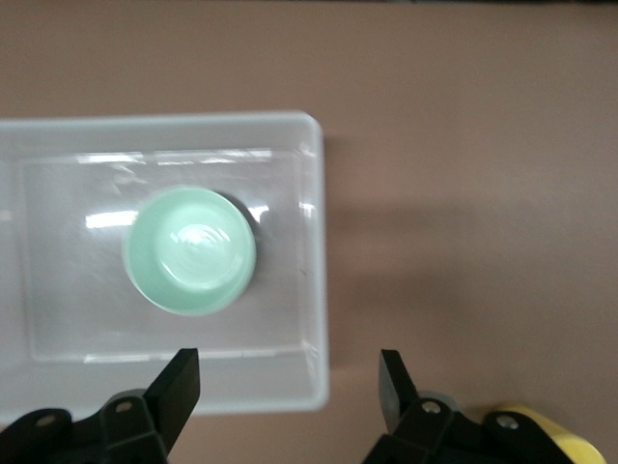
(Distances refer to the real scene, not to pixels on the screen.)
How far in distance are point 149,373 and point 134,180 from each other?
0.197 metres

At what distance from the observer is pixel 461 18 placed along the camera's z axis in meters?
0.392

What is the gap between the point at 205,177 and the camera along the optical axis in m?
0.389

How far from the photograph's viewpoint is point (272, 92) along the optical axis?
0.388m

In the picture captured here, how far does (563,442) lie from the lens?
1.122 ft

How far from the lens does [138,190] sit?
1.268 ft

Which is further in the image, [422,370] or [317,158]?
[422,370]

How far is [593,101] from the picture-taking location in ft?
1.318

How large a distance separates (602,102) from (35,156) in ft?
1.965

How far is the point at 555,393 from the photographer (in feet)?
1.367

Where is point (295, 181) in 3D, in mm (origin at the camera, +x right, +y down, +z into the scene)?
(-17, -57, 392)

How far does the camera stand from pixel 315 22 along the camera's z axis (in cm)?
38.6

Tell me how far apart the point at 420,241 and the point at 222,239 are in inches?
8.28

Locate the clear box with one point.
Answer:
[316, 291]

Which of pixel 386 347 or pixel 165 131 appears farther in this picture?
pixel 386 347

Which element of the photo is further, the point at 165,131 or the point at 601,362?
the point at 601,362

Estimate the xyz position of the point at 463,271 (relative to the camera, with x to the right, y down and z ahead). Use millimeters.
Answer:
(165, 38, 405)

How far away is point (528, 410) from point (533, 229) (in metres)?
0.200

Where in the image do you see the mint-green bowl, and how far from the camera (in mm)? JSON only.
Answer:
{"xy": [190, 249], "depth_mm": 391}
